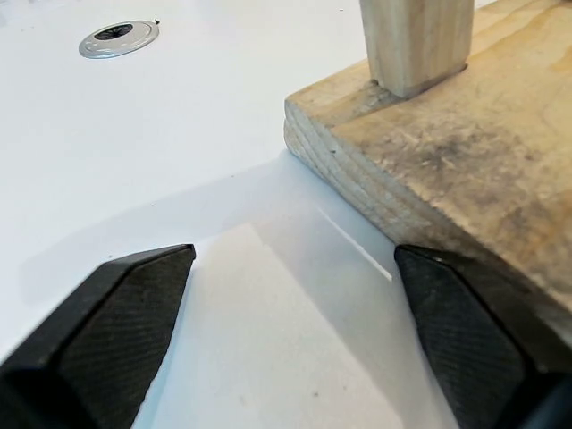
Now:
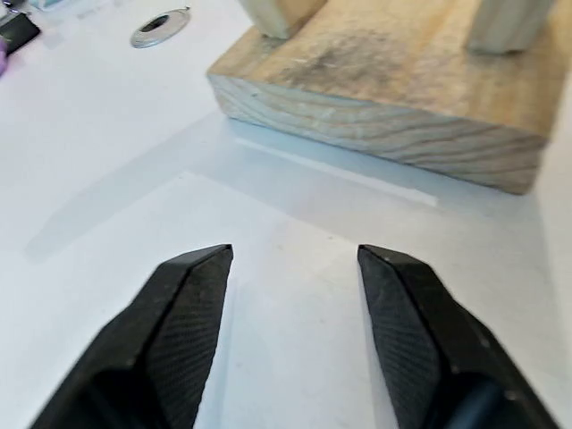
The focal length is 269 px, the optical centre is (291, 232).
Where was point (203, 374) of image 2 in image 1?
on the gripper
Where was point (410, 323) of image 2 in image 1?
on the gripper
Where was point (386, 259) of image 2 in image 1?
on the gripper
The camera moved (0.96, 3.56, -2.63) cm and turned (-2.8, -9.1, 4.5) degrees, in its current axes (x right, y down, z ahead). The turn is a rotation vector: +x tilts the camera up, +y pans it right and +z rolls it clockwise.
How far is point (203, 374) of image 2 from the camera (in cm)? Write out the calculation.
In image 1: it moves with the camera, so can't triangulate
Depth by eye ≈ 7.4 cm
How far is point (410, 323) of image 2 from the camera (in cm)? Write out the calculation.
In image 1: it moves with the camera, so can't triangulate
Depth by eye ≈ 6.1 cm
